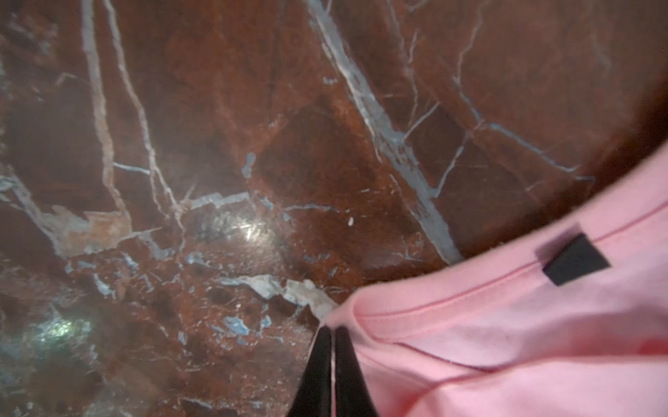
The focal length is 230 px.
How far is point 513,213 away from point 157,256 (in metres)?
0.132

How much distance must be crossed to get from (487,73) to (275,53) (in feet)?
0.206

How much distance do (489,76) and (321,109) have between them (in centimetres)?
5.1

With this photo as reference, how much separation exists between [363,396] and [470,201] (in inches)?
2.57

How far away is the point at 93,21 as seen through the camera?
69 mm

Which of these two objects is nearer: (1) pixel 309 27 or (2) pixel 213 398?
(1) pixel 309 27

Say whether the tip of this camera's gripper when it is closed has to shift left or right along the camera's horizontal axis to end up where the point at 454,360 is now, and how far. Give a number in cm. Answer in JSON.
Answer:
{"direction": "right", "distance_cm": 5.1}

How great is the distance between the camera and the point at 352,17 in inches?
2.61

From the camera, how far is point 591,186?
3.04 inches

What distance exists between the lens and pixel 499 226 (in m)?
0.082

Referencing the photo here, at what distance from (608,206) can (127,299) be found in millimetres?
180

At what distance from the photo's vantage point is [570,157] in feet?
0.246

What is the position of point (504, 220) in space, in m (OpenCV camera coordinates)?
(0.060, 0.004, 0.082)

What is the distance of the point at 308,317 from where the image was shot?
97 millimetres

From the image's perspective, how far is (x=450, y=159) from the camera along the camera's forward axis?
7.6cm

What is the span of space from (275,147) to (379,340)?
0.265 feet

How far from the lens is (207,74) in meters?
0.072

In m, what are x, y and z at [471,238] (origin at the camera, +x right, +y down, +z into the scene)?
(0.050, 0.010, 0.084)

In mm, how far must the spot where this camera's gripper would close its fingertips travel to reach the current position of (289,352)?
22

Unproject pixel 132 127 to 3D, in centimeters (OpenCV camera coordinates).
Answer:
(-6.6, -2.5, 7.7)

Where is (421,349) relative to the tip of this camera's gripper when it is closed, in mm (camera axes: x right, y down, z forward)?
(37, 4, 2)

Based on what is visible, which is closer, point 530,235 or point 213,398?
point 530,235

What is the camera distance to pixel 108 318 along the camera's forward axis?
0.330 ft

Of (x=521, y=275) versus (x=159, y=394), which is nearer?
(x=521, y=275)

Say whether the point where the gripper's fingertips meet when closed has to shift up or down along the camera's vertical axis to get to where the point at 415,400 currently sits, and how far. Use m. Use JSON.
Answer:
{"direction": "down", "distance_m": 0.028}
